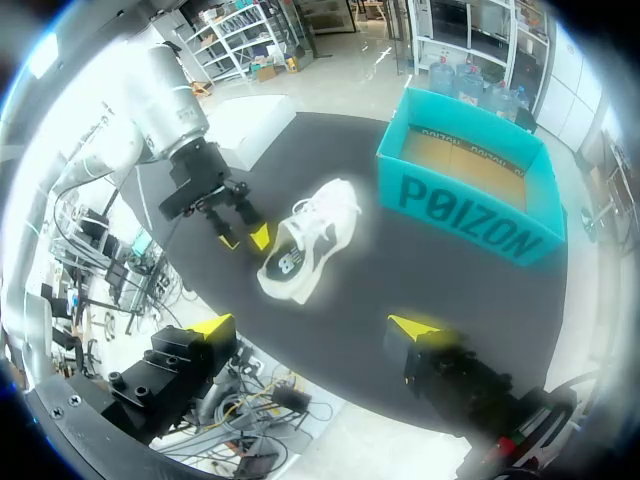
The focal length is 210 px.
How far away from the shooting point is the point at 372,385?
325 millimetres

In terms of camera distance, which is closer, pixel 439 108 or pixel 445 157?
pixel 439 108

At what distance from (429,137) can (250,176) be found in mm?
544

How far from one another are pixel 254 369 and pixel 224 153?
41.58 inches

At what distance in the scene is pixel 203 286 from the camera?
0.51 metres

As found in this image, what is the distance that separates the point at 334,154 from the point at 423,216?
0.30m

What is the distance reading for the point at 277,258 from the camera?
37.6 cm

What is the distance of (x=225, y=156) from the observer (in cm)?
60.4

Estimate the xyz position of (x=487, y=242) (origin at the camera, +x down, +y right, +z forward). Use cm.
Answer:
(0.0, 36.2, 32.8)

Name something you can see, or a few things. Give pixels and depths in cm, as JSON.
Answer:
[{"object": "sneaker", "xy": [305, 245], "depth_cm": 34.8}]

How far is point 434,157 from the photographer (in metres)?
0.45

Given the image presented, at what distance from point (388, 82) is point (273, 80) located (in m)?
1.79

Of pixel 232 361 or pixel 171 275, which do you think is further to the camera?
pixel 171 275

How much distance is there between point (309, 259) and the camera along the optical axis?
1.180 feet

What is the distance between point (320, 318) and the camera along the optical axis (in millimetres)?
403

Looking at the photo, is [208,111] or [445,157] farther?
[208,111]

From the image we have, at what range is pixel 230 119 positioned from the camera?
656 millimetres

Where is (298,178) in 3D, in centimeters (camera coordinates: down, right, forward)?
(-17.1, -3.9, 54.8)
